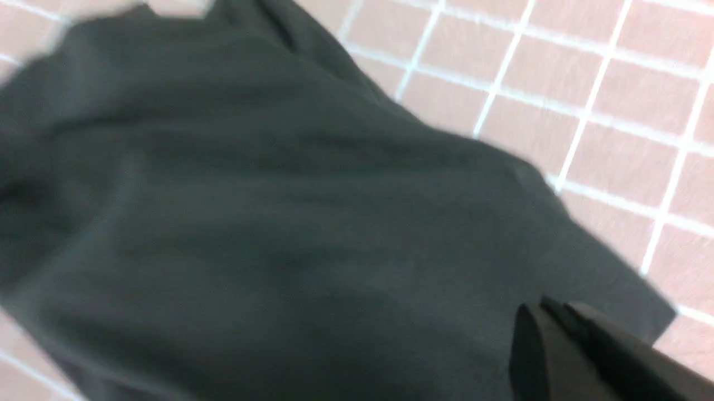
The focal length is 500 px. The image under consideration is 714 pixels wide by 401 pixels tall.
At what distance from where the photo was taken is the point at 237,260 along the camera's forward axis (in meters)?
0.263

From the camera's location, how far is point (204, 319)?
0.258 m

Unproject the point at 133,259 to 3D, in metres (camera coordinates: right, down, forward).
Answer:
(-0.125, 0.027, 0.272)

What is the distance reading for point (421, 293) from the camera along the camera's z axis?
0.246 metres

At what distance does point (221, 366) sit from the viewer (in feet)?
0.832

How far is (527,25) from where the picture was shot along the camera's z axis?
28.1 cm

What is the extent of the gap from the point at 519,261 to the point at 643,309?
0.190 ft

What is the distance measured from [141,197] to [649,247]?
26.3 cm

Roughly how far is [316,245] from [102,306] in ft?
0.389

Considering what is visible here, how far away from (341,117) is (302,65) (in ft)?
0.137

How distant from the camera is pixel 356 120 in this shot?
27.6 centimetres

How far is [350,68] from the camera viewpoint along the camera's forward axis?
29.1 centimetres

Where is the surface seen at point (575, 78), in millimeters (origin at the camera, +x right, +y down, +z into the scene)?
(109, -69, 267)

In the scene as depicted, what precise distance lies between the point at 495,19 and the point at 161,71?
19.7 centimetres

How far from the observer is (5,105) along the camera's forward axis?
0.323m

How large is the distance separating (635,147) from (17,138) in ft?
1.167

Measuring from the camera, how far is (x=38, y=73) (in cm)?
32.5

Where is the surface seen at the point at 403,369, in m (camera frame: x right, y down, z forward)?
(0.017, 0.076, 0.240)
